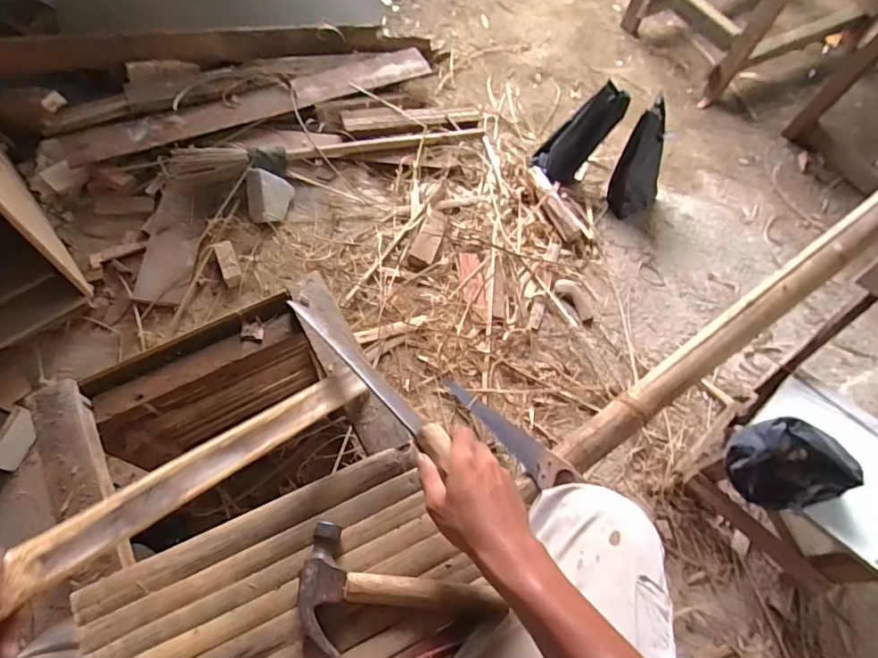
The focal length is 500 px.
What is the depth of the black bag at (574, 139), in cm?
136.9
